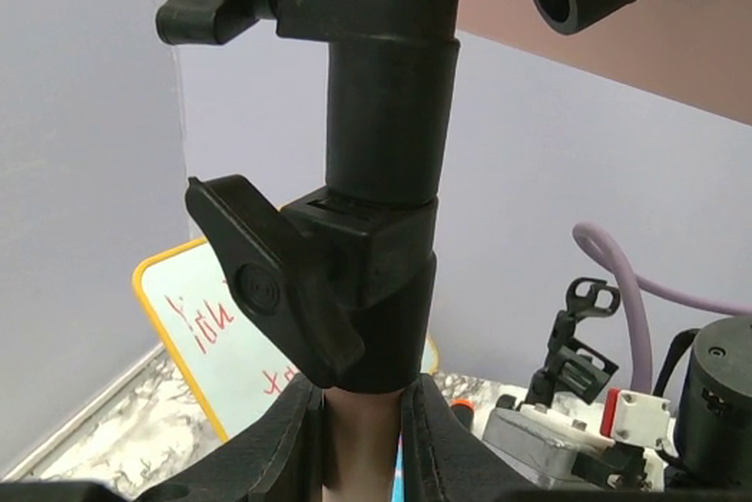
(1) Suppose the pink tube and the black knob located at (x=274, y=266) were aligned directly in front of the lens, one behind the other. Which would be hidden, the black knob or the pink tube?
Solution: The pink tube
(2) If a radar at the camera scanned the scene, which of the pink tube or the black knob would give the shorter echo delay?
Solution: The black knob
